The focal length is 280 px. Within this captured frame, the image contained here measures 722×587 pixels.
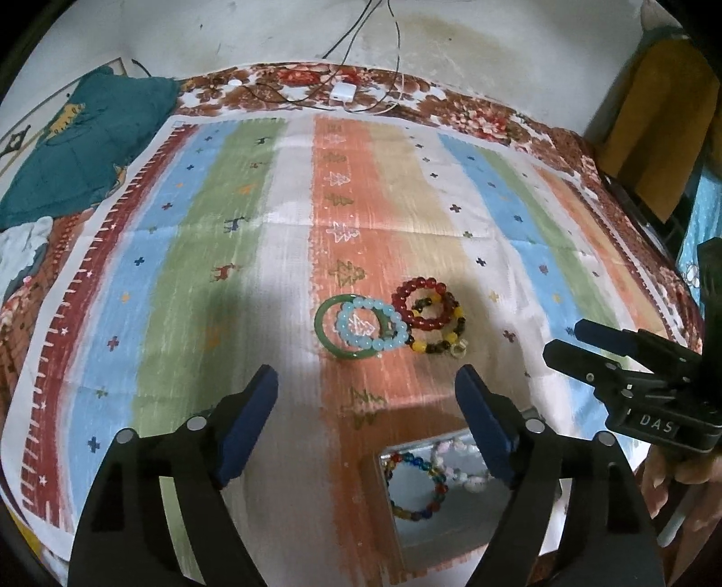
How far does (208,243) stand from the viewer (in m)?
0.301

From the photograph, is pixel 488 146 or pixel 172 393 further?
pixel 488 146

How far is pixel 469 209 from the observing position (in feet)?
1.454

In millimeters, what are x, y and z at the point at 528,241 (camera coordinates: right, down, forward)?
(290, -101, 428)

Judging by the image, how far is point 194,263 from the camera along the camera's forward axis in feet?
0.923

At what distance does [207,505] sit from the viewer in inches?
1.65

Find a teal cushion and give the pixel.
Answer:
(77, 149)

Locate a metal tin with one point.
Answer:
(456, 533)

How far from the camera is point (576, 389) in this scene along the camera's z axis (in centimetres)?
27.3

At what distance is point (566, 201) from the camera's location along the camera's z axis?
2.022 feet

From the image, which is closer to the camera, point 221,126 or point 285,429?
point 285,429

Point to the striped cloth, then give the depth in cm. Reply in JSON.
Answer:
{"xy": [253, 235], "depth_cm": 32.1}

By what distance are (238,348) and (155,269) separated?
160 mm

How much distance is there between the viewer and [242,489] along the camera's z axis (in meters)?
0.167

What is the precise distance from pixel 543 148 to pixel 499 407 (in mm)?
1121

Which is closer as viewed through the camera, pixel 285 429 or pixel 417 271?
pixel 285 429

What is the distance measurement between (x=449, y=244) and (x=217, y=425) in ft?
1.209

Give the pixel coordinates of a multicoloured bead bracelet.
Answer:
[418,483]

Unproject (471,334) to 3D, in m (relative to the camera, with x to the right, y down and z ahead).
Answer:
(0.121, 0.041, 0.299)

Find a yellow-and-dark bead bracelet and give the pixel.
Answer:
(445, 346)

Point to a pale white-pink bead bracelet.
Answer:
(456, 465)

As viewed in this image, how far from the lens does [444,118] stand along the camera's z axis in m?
0.698

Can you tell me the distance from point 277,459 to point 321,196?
0.344 meters
